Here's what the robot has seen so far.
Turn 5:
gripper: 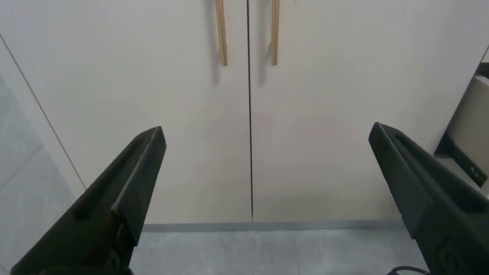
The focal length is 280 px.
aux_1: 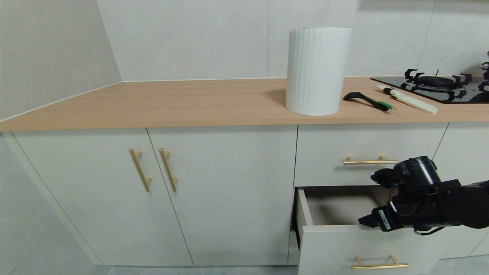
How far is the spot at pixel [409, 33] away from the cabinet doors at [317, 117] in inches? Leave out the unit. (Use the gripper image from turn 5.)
7.2
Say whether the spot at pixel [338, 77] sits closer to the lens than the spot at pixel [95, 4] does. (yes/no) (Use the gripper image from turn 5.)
No.
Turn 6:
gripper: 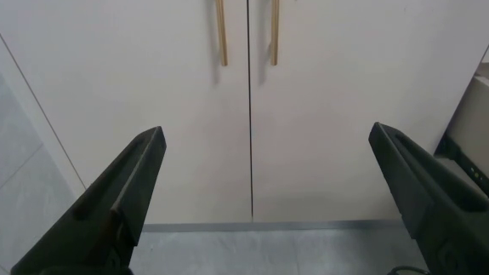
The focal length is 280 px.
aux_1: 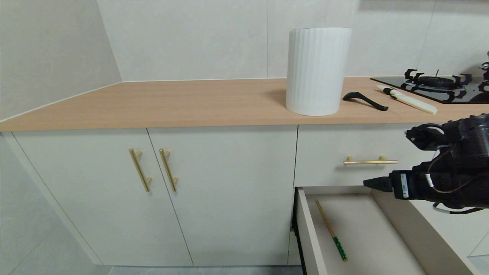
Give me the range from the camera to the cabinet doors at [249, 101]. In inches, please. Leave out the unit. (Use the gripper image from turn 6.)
18.7
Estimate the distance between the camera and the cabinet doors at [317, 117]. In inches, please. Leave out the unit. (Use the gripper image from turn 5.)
19.4
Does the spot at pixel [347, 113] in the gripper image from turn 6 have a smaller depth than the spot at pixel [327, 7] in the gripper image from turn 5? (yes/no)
No.
